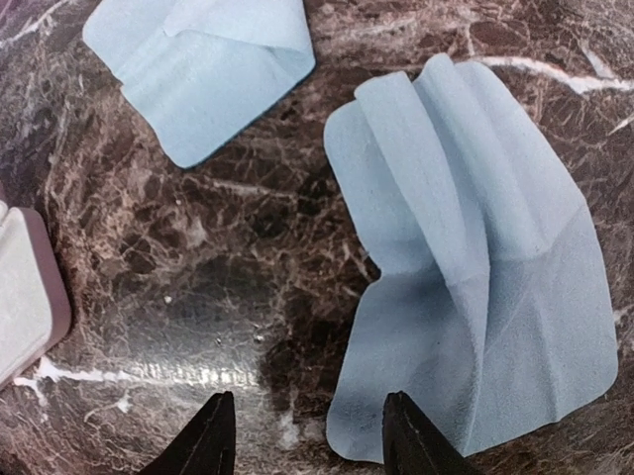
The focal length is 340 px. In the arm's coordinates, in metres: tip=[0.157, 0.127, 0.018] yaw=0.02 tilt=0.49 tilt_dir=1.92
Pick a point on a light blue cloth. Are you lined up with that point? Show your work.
Light blue cloth: pixel (485, 321)
Where the gripper would land: (315, 393)
Gap right in the picture ≈ 0.054 m
Gap up in the picture ≈ 0.027 m
Picture right, in the arm's axes = (cos(yaw), sin(yaw)) = (cos(0.02), sin(0.02)) = (1.000, 0.020)
Picture up, in the arm's axes = (-sin(yaw), cos(yaw)) = (-0.020, 1.000)
Move = gap right × picture right + gap up × picture up = 0.054 × (1.000, 0.020) + 0.027 × (-0.020, 1.000) = (0.053, 0.028) m
Target = tip + move = (0.157, 0.127) + (0.053, 0.028) = (0.210, 0.155) m
Length of the move = √(0.053² + 0.028²) = 0.060 m
Lined up (within 0.02 m)? 0.060 ≥ 0.02, so no
